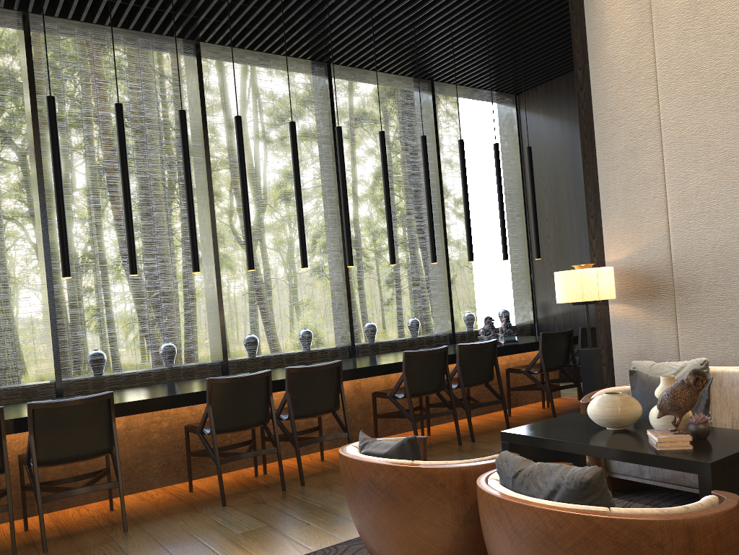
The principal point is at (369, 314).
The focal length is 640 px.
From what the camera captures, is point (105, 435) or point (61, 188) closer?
point (105, 435)

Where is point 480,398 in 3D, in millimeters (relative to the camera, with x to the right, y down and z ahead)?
(1136, 851, 6551)

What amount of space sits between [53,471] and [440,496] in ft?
10.3

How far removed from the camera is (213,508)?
4079 millimetres

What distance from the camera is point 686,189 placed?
12.8 feet

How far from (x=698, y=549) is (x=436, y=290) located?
6342mm

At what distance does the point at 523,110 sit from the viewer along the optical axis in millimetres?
8725

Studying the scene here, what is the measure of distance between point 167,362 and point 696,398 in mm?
4808

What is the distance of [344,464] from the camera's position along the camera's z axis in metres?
2.60

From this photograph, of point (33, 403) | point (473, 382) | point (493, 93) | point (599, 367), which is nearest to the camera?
point (33, 403)

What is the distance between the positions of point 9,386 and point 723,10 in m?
5.76

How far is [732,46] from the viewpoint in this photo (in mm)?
3611

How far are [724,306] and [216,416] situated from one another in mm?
3217

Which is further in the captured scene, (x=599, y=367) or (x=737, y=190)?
(x=599, y=367)

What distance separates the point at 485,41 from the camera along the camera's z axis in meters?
6.85

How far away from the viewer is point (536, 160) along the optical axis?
339 inches

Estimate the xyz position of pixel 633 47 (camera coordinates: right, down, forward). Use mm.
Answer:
(1696, -1721, 4108)

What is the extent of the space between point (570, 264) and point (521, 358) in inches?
79.2

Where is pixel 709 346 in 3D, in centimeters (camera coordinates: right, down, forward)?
(205, 19, 385)

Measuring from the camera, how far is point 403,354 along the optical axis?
507 centimetres

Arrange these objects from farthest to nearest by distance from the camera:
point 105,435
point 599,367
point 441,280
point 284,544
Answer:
point 441,280
point 599,367
point 105,435
point 284,544

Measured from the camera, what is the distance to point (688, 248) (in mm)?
3913
